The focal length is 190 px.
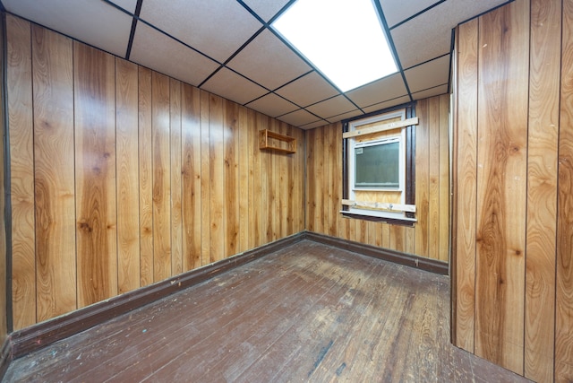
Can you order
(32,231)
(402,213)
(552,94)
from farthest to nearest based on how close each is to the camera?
1. (402,213)
2. (32,231)
3. (552,94)

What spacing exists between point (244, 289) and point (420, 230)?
7.82 feet

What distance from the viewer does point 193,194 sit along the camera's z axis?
213 cm

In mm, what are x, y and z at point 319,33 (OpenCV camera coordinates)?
(240, -1159, 1371)

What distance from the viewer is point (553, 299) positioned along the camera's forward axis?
1.03 meters

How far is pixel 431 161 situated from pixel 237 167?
8.40 feet

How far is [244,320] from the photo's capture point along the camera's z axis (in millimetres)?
1560

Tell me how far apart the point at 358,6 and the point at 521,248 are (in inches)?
69.8

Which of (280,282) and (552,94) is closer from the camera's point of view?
(552,94)

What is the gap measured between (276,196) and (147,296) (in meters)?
2.06

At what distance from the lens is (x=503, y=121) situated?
1151 mm

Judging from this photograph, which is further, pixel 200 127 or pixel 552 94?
pixel 200 127

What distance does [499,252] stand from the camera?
3.86 ft

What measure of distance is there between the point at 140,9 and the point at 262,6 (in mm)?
761

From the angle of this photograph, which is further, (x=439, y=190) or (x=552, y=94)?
(x=439, y=190)

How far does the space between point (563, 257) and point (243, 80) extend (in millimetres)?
2661

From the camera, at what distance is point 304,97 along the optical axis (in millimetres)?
2350

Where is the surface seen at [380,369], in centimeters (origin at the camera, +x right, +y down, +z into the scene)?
(57, 108, 113)

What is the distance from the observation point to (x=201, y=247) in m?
2.20

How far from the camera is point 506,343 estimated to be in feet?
3.81

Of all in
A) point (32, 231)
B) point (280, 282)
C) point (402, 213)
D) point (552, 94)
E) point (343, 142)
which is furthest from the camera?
point (343, 142)

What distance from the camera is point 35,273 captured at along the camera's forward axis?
4.26 ft

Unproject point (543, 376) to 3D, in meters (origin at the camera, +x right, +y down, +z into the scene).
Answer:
(1.46, 1.05, 1.06)
